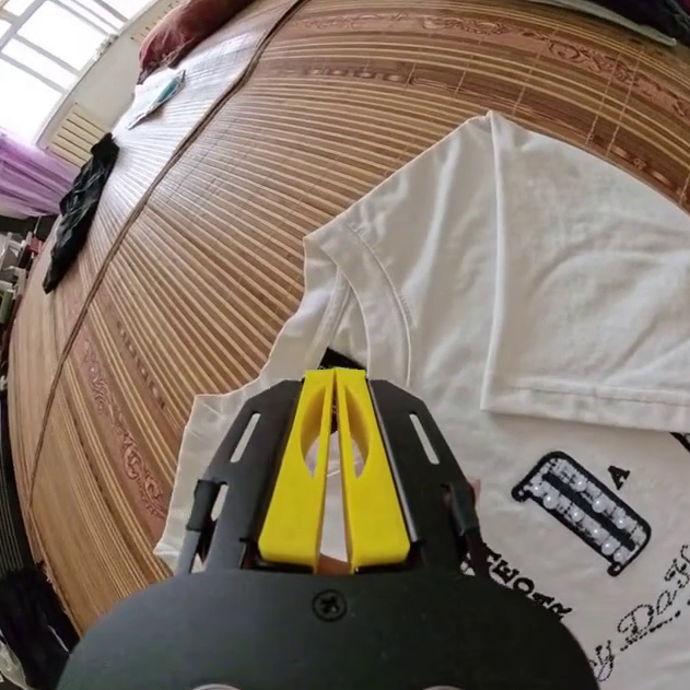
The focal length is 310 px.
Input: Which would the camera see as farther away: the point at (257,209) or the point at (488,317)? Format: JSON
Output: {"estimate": "point at (257,209)"}
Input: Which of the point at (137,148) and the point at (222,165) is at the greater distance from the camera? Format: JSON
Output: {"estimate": "point at (137,148)"}
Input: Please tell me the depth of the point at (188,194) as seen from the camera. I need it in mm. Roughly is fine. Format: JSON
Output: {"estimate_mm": 400}
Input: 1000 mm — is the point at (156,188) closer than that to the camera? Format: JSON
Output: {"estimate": true}
